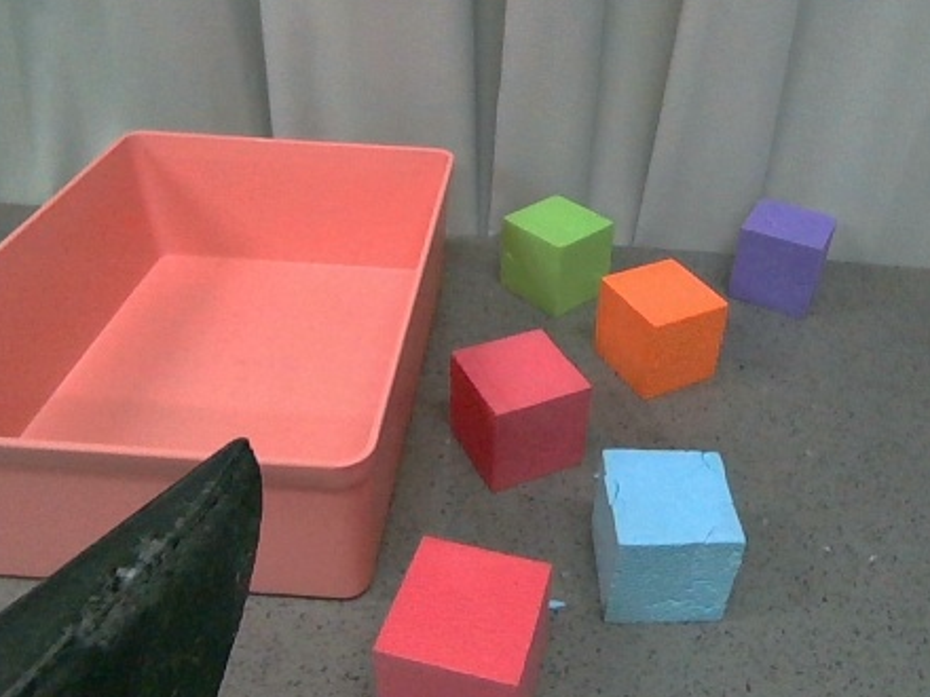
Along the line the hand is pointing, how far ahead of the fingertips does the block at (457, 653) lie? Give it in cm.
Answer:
14.1 cm from the fingertips.
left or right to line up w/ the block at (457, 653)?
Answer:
Left!
